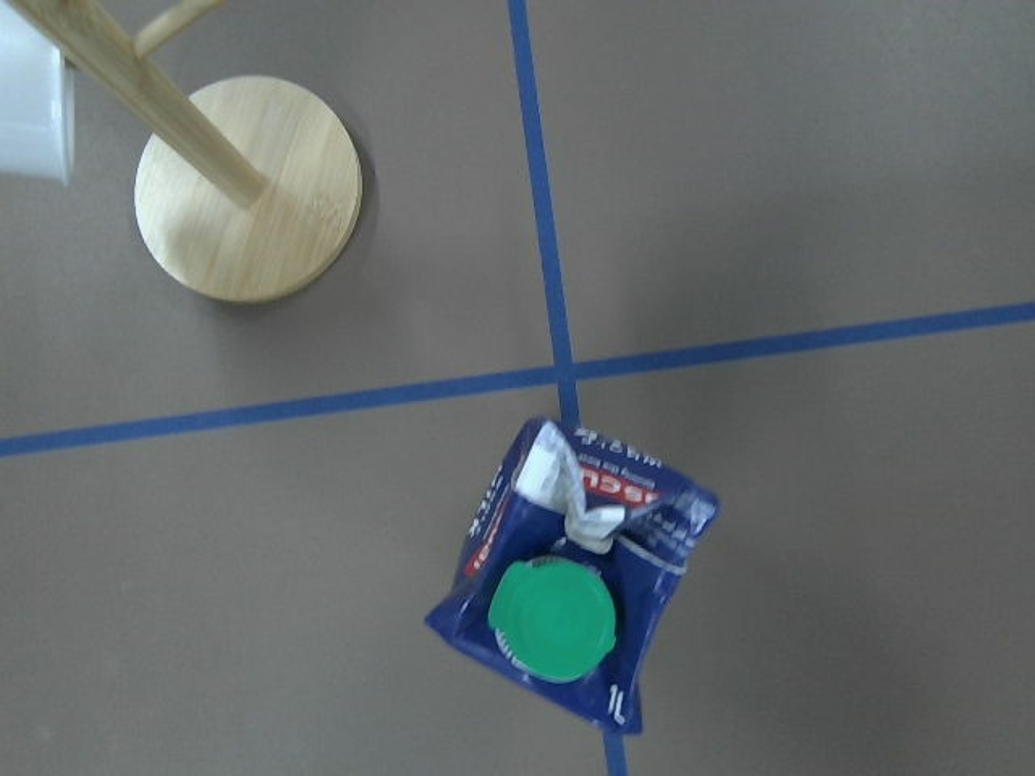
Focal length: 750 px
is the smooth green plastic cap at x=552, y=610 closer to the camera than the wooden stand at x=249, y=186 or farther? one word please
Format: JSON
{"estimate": "closer"}

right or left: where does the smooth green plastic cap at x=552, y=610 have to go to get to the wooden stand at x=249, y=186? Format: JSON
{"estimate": "left"}

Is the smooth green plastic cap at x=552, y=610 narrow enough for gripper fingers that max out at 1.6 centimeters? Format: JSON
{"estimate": false}

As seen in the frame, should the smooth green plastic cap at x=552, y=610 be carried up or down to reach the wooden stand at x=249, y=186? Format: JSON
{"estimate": "up"}

